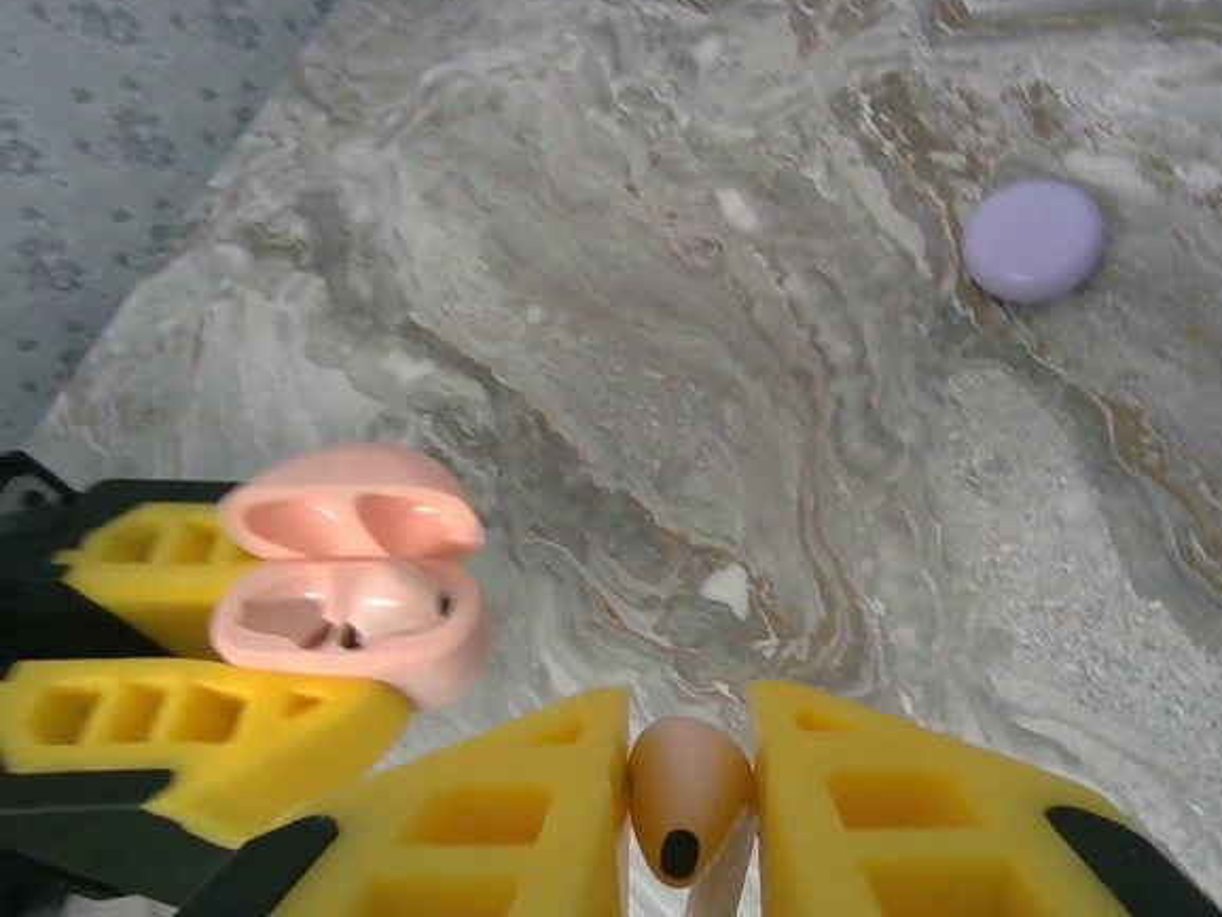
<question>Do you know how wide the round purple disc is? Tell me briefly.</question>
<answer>The real-world width of the round purple disc is close to 4.9 centimetres.</answer>
